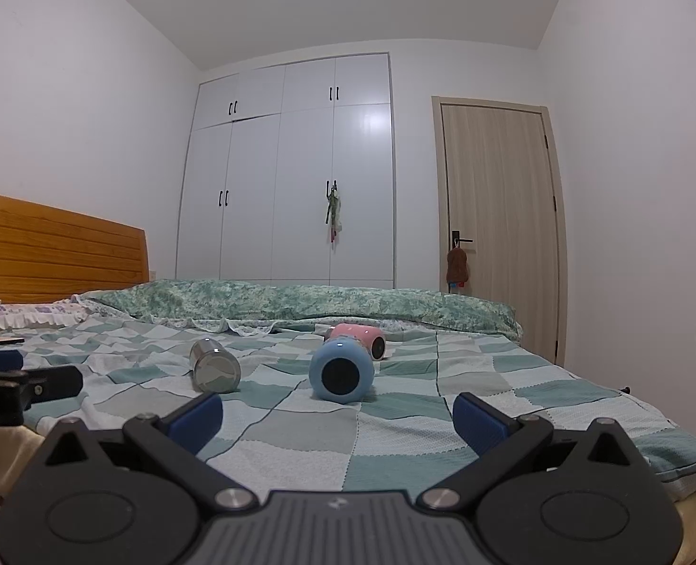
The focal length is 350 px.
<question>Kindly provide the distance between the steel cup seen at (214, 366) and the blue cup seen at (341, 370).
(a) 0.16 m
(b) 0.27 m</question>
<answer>(a) 0.16 m</answer>
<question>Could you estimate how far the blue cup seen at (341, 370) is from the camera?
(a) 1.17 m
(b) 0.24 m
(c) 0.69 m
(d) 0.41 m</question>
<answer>(d) 0.41 m</answer>
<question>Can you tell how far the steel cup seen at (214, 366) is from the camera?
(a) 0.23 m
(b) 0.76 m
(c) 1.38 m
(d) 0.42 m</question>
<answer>(d) 0.42 m</answer>
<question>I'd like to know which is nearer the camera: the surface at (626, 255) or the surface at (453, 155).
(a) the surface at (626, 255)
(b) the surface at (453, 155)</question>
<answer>(a) the surface at (626, 255)</answer>
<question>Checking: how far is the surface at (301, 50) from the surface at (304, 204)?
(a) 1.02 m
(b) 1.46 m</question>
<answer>(b) 1.46 m</answer>
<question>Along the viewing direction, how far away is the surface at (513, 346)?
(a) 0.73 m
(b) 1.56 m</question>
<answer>(a) 0.73 m</answer>
